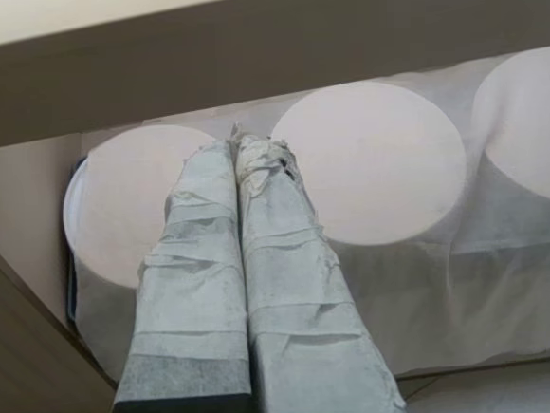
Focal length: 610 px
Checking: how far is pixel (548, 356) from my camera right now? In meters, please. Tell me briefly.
The distance from the camera to pixel (548, 356) is 1.145 m.
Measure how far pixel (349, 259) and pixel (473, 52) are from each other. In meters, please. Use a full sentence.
A straight line from pixel (349, 259) to pixel (473, 52) would be 0.349 m long.
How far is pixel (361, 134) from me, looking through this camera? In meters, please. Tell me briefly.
The camera sees pixel (361, 134) at a depth of 0.815 m.
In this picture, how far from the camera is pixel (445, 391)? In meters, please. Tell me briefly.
The depth at pixel (445, 391) is 1.120 m.
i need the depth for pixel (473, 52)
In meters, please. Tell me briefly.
In camera coordinates, pixel (473, 52) has a depth of 0.440 m.
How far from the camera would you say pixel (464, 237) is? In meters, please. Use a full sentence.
From the viewpoint of this photo, pixel (464, 237) is 0.756 m away.
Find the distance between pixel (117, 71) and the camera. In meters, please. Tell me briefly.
Judging by eye, pixel (117, 71) is 0.379 m from the camera.
